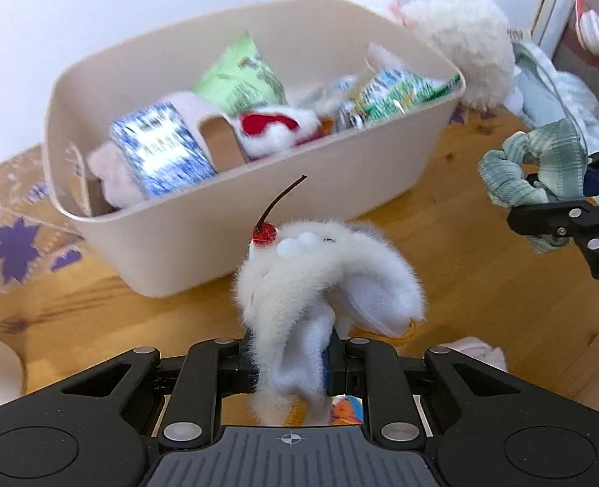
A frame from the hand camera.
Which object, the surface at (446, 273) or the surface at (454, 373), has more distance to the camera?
The surface at (446, 273).
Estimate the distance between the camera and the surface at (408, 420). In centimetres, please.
6.5 cm.
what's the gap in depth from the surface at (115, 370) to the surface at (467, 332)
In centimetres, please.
19.5 cm.
